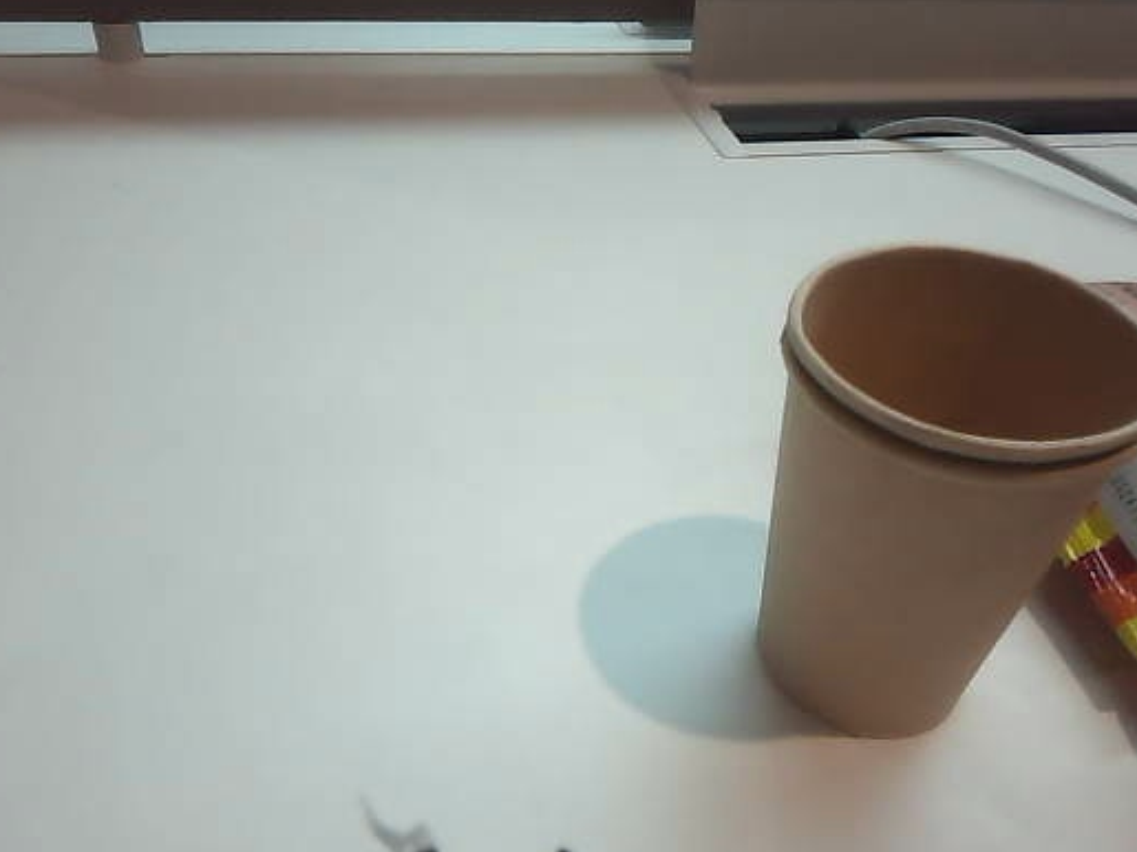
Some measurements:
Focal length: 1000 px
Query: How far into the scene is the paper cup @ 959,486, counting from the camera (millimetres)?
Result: 180 millimetres
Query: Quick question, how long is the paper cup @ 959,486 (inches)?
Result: 4.4 inches
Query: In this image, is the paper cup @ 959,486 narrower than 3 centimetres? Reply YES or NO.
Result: NO
